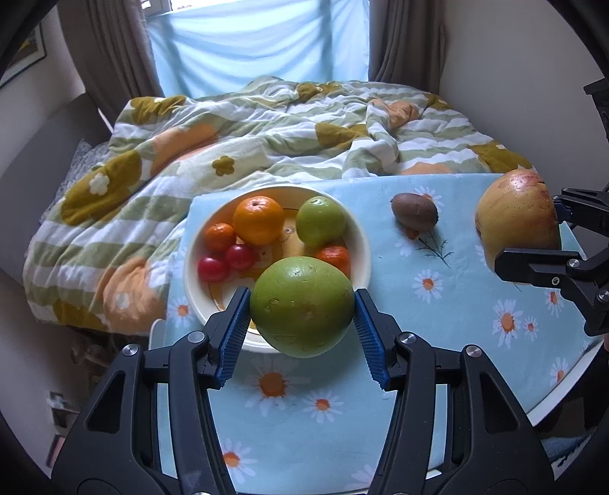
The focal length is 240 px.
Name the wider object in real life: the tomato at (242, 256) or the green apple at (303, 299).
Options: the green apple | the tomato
the green apple
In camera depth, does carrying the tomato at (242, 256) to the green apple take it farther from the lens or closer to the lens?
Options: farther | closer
closer
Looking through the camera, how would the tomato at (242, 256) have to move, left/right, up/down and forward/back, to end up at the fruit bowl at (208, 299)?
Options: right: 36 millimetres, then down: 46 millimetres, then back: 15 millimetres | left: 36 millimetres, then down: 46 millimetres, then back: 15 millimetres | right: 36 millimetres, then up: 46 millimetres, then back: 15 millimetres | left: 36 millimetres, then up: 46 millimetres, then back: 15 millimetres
left: 36 millimetres, then down: 46 millimetres, then back: 15 millimetres
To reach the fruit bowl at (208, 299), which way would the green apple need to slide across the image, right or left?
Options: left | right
left
